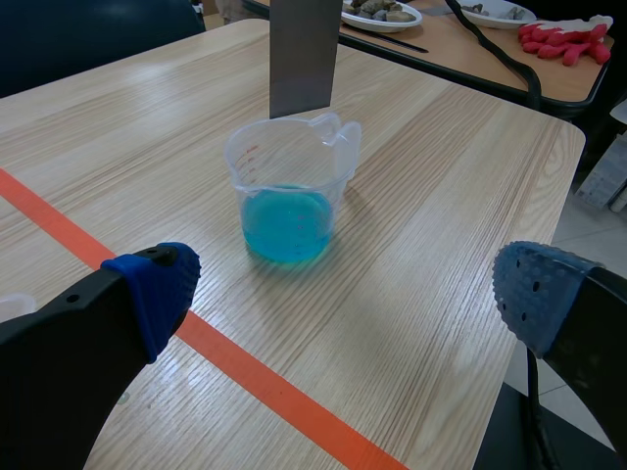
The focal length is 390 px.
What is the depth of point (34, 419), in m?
0.061
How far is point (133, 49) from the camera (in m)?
0.583
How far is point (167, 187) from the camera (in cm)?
36.5
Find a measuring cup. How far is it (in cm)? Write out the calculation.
Location: (292, 165)
Edge pixels: (290, 118), (306, 258)
Size in pixels = sqrt((306 - 290)^2 + (258 - 118)^2) = 141 px
Real size ≈ 11.1 cm
Depth = focal length * real size / size in pixels = 390 * 11.1 / 141 = 30.7 cm
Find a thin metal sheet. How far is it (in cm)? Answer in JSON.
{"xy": [304, 24], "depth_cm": 35.5}
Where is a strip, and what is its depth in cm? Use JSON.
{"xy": [329, 433], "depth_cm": 22.7}
